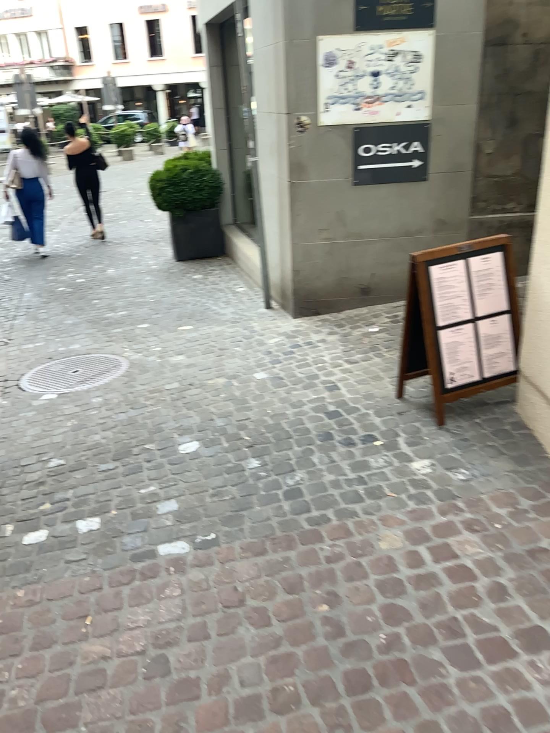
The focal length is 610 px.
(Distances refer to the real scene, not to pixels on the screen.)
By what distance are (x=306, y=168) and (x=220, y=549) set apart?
3.10m

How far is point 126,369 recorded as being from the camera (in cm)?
421

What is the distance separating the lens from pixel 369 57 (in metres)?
4.22

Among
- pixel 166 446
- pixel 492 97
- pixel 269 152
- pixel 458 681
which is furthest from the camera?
pixel 269 152

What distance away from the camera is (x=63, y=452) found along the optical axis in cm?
314

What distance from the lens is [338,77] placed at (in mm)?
4273

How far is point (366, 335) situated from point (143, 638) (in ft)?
9.34

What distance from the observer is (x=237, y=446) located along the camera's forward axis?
9.96 feet

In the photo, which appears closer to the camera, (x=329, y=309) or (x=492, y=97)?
(x=492, y=97)

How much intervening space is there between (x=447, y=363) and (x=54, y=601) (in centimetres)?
201

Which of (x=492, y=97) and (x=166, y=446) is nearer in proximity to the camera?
(x=166, y=446)

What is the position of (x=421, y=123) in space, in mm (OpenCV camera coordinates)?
(1063, -1699, 4402)

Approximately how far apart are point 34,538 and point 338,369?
6.60 ft

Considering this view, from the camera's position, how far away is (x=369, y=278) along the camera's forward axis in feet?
16.0

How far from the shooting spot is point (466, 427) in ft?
9.78

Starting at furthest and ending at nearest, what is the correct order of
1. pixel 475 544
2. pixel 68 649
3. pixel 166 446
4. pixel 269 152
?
pixel 269 152
pixel 166 446
pixel 475 544
pixel 68 649

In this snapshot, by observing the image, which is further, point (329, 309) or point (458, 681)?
point (329, 309)

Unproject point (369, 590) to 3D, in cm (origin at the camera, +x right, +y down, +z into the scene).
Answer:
(32, 78, 204)

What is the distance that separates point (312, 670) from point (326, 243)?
3.49 metres

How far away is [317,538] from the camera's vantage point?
233 centimetres

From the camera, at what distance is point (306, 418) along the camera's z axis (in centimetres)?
323

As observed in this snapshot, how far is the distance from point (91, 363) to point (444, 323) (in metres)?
2.58

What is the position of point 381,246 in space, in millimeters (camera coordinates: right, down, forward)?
(838, -878, 4770)
